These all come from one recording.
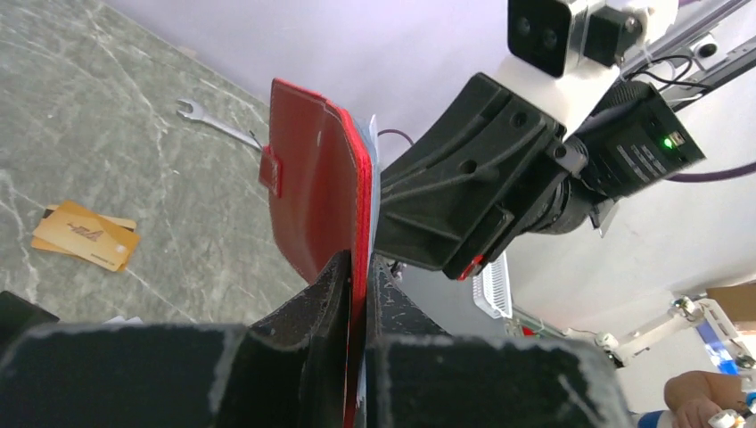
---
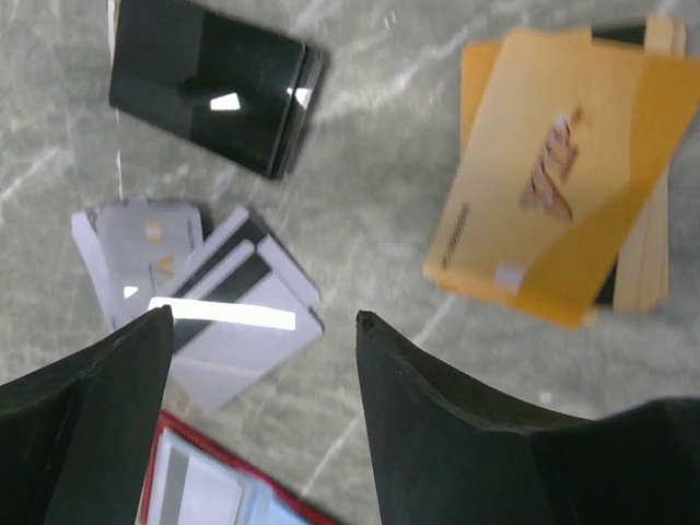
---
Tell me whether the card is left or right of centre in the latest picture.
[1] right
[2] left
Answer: 1
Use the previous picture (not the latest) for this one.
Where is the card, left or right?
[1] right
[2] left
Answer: 2
